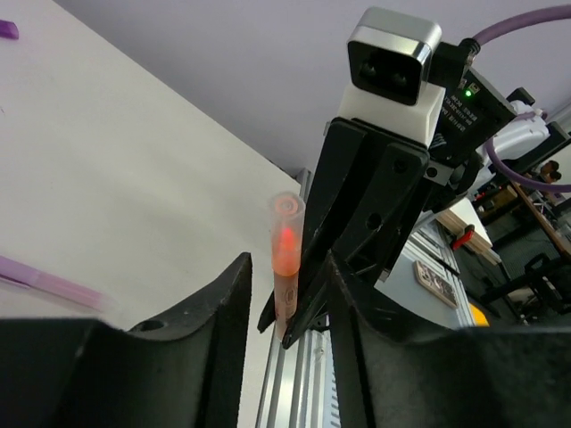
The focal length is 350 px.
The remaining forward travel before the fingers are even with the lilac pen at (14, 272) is 7 cm.
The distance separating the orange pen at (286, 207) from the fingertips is 4 cm.
